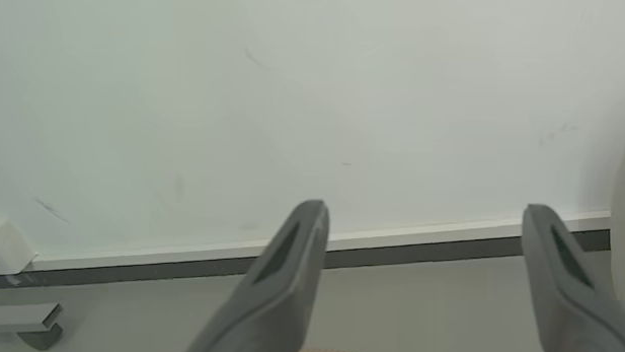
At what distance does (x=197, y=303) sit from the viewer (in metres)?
0.885

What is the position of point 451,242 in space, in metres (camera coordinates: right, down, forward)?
(0.208, 0.102, 0.730)

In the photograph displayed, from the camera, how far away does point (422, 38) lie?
0.573 m

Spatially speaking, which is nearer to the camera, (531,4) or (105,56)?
(531,4)

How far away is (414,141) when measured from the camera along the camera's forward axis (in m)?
0.657

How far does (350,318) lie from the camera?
2.411 feet

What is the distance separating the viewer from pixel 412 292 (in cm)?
73.5

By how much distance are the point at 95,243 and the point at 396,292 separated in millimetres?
551

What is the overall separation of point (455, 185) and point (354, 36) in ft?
0.805

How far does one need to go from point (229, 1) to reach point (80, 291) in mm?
667

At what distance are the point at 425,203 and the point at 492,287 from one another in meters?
0.158

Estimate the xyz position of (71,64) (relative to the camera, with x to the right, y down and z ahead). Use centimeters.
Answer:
(-31.7, -15.0, 75.6)

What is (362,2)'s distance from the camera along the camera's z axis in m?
0.574

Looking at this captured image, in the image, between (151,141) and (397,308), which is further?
(151,141)

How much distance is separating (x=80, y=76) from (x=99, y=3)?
0.396ft

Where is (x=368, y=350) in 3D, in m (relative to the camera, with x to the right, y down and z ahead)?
(0.075, 0.238, 0.676)

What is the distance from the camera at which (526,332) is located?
60.2 cm

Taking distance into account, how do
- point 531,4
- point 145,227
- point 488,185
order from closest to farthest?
point 531,4
point 488,185
point 145,227

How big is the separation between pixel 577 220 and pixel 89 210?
2.573 ft

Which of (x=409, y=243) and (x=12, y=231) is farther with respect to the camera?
(x=12, y=231)

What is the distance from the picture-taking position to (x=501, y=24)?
1.750 ft

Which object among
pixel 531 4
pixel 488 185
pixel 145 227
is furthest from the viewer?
pixel 145 227

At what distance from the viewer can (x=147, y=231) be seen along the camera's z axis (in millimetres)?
918
